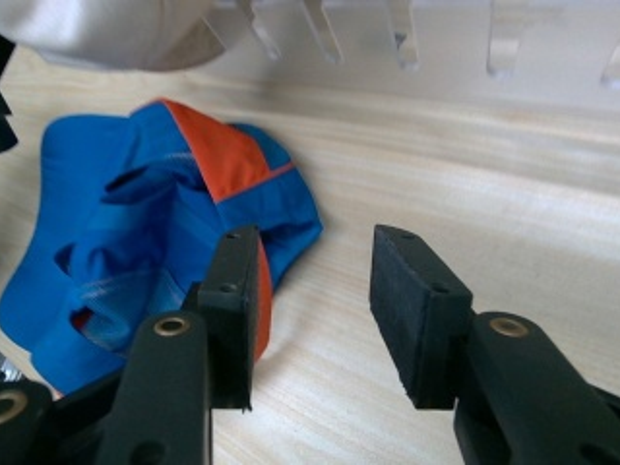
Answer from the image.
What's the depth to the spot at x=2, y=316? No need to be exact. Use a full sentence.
Judging by eye, the spot at x=2, y=316 is 292 millimetres from the camera.

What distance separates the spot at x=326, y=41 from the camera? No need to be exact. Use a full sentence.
Along the camera's viewing axis, the spot at x=326, y=41 is 197 millimetres out.

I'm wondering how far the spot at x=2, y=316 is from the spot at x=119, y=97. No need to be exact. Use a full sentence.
The direct distance between the spot at x=119, y=97 and the spot at x=2, y=316 works out to 189 millimetres.

